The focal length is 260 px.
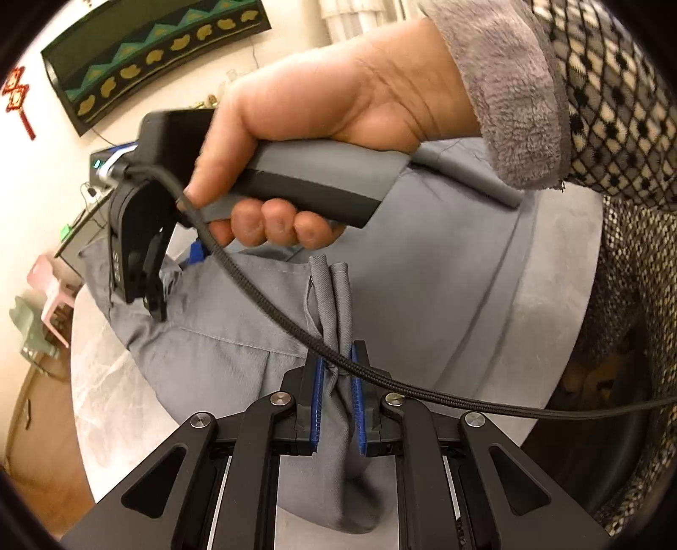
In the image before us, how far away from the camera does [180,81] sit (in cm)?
114.0

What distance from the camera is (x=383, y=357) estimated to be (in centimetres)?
22.2

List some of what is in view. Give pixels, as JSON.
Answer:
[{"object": "black braided cable", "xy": [381, 380]}]
